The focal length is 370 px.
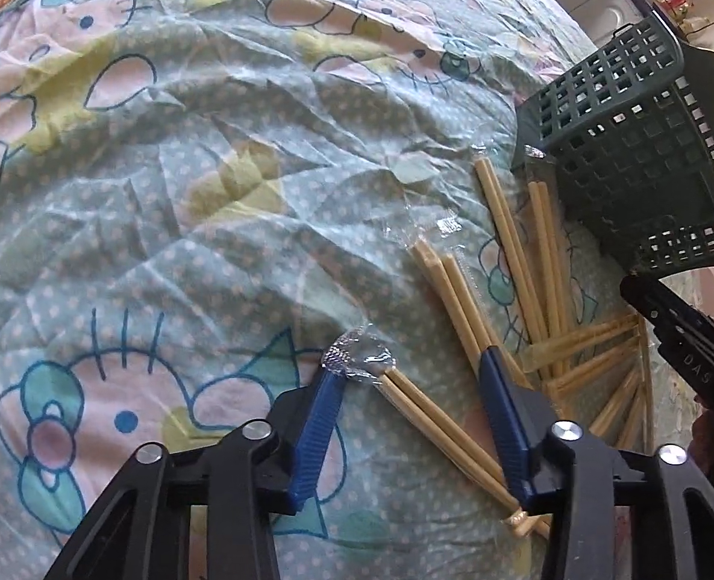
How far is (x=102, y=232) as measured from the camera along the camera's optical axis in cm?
9.0

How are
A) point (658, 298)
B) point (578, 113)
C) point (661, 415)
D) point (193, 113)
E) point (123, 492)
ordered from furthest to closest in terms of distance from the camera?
1. point (661, 415)
2. point (658, 298)
3. point (578, 113)
4. point (193, 113)
5. point (123, 492)

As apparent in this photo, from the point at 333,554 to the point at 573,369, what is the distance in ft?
0.460

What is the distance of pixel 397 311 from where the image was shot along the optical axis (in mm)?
133

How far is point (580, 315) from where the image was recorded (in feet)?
0.635

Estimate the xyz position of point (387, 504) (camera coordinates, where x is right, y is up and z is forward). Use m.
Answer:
(0.009, -0.075, 0.114)

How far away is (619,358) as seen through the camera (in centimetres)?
19.6

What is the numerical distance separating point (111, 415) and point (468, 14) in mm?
317

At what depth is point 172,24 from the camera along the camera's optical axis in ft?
0.356

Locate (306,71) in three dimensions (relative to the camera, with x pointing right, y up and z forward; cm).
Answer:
(-2.4, 9.0, 13.5)

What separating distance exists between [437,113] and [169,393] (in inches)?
6.48

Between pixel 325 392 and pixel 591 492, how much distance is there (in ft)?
0.242

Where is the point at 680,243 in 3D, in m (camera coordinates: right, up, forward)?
(0.230, 0.031, 0.190)

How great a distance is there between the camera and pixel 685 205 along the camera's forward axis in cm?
15.9

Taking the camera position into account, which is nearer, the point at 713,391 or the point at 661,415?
the point at 713,391

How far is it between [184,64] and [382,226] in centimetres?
10.0

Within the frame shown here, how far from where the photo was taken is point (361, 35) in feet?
0.508

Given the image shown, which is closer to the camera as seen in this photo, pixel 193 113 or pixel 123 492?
pixel 123 492

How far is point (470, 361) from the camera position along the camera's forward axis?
14.1cm

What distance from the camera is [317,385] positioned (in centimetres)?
10.4

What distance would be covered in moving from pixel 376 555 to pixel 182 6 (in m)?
0.229

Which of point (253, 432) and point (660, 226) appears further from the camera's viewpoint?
point (660, 226)

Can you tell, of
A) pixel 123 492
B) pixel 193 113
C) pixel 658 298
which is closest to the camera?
pixel 123 492
